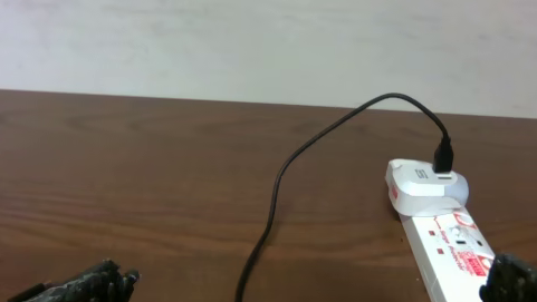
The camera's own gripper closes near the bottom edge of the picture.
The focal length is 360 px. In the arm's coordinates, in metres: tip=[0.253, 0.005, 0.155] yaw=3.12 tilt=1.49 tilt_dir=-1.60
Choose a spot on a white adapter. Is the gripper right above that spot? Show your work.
White adapter: pixel (453, 255)
Spot straight below the gripper: below the image
Offset right in the image ≈ 0.138 m
Offset up in the image ≈ 0.161 m
Image right, in the arm's axes = (cos(yaw), sin(yaw)) = (cos(3.12), sin(3.12)) = (-1.000, 0.022)
Image up, in the arm's axes = (-sin(yaw), cos(yaw)) = (-0.022, -1.000)
Move = offset right * image right + offset up * image up = 0.138 * (-1.000, 0.022) + 0.161 * (-0.022, -1.000) = (-0.142, -0.158) m
New position = tip + move = (0.253, 0.005) + (-0.142, -0.158) = (0.111, -0.153) m
Distance to move = sqrt((-0.142)^2 + (-0.158)^2) = 0.212 m
Lined up (within 0.02 m)? 0.212 >= 0.02, so no
